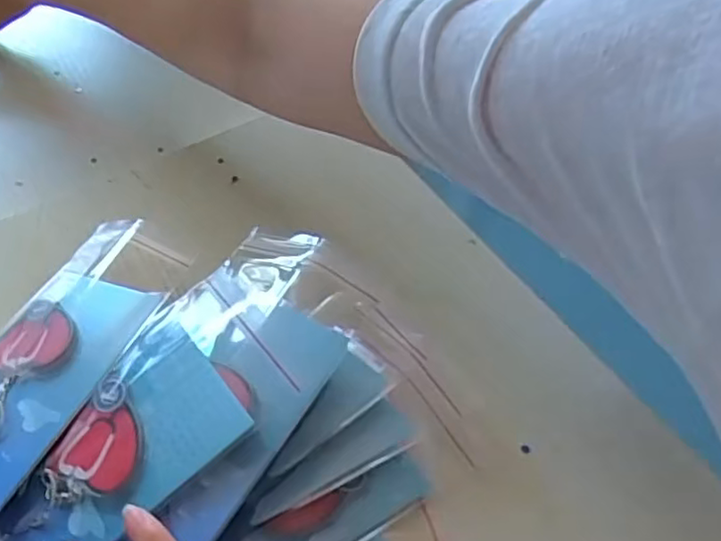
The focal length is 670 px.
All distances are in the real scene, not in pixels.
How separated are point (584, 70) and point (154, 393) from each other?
21.1 cm

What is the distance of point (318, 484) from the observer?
0.30 metres

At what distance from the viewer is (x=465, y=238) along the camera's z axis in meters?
0.42

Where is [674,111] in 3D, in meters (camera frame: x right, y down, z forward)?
(0.090, -0.048, 0.226)

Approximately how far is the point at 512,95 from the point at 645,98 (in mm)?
47

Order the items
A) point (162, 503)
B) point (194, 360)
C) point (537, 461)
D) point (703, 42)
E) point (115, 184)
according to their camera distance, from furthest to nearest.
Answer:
point (115, 184), point (537, 461), point (194, 360), point (162, 503), point (703, 42)

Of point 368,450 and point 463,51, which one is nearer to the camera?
point 463,51

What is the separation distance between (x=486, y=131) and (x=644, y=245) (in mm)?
69

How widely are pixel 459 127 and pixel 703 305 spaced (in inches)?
4.11

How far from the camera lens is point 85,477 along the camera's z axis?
0.27 meters

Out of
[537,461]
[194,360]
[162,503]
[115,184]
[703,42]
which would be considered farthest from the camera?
[115,184]

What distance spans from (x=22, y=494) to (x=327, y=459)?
0.450 ft

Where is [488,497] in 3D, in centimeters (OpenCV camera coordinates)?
(5.3, 10.0, 31.7)

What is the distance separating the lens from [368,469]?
1.006 ft

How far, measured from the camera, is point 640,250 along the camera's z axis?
26.0cm

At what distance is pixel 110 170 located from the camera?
42.2 cm

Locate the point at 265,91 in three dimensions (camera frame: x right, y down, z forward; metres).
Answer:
(-0.052, -0.095, 0.353)

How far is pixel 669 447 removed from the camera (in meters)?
0.35

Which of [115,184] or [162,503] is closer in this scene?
[162,503]

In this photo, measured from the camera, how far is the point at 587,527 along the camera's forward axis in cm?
32.0

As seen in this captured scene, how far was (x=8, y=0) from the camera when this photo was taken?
45.2cm

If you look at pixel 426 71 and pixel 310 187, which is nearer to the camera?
pixel 426 71

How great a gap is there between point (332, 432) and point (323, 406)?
0.040ft
